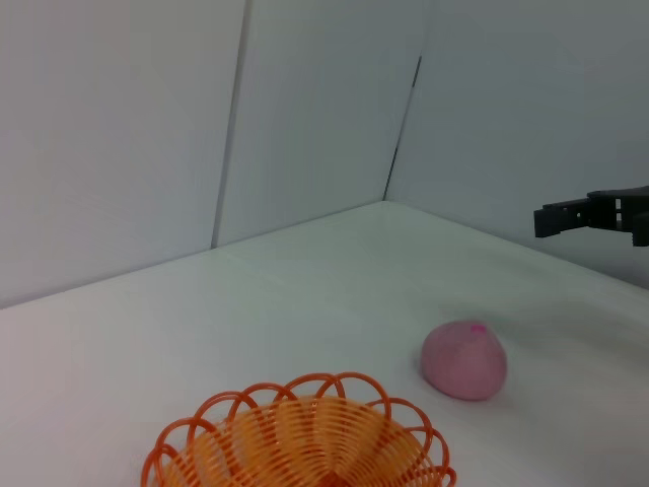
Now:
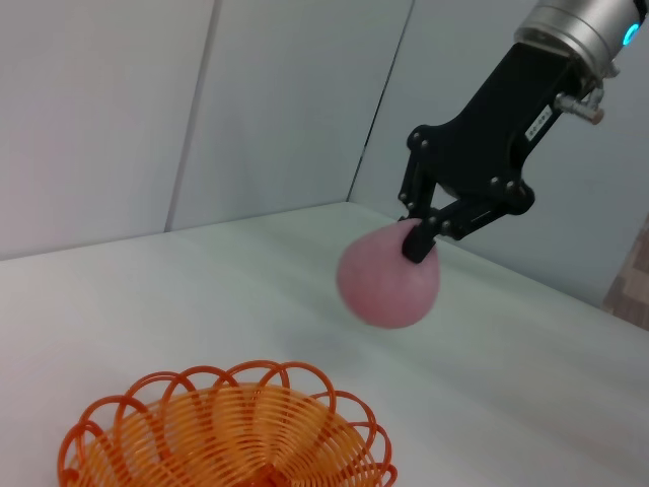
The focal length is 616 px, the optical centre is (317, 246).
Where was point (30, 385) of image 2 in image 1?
[105, 409]
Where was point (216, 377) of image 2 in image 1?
[275, 393]
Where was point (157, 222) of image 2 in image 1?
[203, 239]
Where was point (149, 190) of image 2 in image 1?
[195, 211]
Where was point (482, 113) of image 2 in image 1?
moved
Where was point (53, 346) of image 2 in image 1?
[121, 371]
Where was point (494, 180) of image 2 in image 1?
moved
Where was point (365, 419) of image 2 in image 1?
[421, 424]
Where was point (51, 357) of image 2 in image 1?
[120, 381]
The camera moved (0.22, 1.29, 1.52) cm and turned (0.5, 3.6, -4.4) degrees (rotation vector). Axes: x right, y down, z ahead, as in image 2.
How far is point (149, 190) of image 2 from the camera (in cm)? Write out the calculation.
Match in image 1: (195, 211)
Lens distortion: small
Corrected for the turn = (195, 211) rotated by (-0.5, -3.6, 4.4) degrees = (157, 205)
Disparity in y = 205 − 190 = 15 px
Pixels from centre = 205 − 246 = -41 px
Depth = (focal length × move down − pixels from centre × move ahead) / disparity = (616 × 1.29 − (-41) × 1.52) / 15 = (794.64 − (-62.32)) / 15 = 856.96 / 15 = 57.1 cm
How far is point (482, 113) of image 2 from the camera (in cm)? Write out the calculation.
Match in image 1: it moved, so can't triangulate
Depth ≈ 35.6 cm
